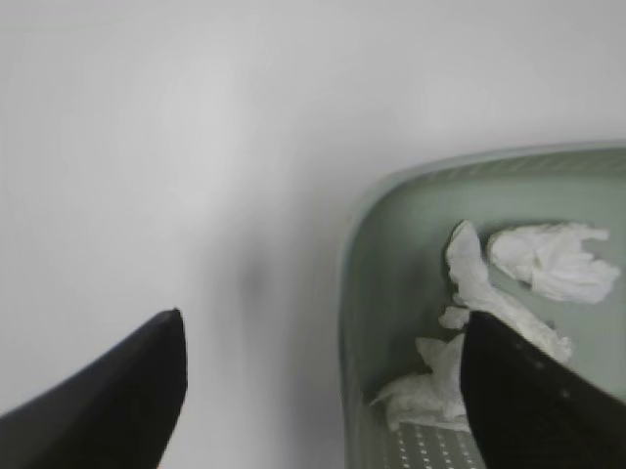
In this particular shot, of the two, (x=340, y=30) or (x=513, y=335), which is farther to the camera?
(x=340, y=30)

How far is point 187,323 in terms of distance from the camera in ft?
0.814

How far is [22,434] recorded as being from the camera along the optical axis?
0.218 ft

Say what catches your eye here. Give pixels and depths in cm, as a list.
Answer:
- paper wads (554, 262): 23.0 cm

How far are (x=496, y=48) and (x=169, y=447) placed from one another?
262 millimetres

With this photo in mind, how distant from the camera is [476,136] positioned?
0.238 meters

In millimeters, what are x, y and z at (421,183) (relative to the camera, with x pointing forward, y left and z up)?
(238, -52, 19)

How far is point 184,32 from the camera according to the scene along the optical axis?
0.233 m

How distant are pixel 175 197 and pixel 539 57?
0.627 feet

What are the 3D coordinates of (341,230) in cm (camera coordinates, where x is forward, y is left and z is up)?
(24.3, -1.3, -0.5)

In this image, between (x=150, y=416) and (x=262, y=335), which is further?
(x=262, y=335)

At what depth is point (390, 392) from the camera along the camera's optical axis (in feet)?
0.788

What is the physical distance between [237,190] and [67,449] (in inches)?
7.14

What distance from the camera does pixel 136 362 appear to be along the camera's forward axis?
0.090 m

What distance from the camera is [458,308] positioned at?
241mm

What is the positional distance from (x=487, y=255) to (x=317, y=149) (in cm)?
9.8

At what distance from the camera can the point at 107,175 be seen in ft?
0.788
